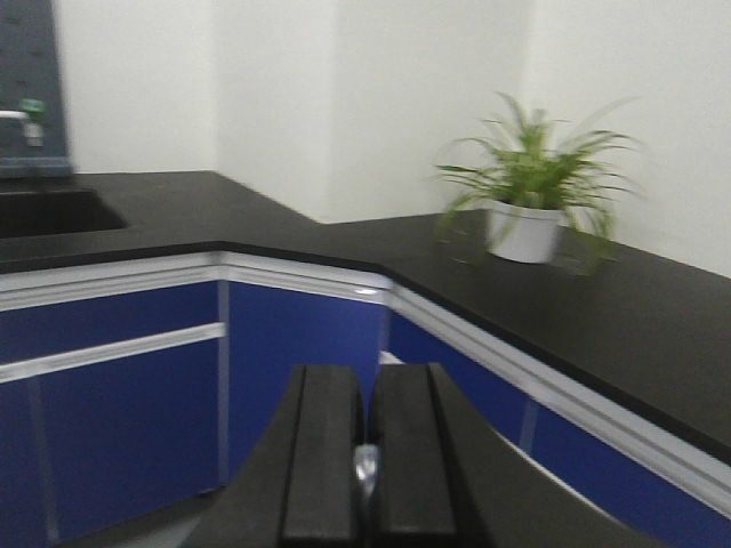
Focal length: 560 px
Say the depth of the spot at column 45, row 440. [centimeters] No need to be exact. 111 cm
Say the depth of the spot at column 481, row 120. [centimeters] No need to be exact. 160 cm
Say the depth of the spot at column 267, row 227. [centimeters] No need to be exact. 131 cm
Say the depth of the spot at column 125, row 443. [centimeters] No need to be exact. 121 cm
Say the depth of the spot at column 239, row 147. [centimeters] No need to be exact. 171 cm
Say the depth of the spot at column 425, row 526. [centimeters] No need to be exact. 7 cm
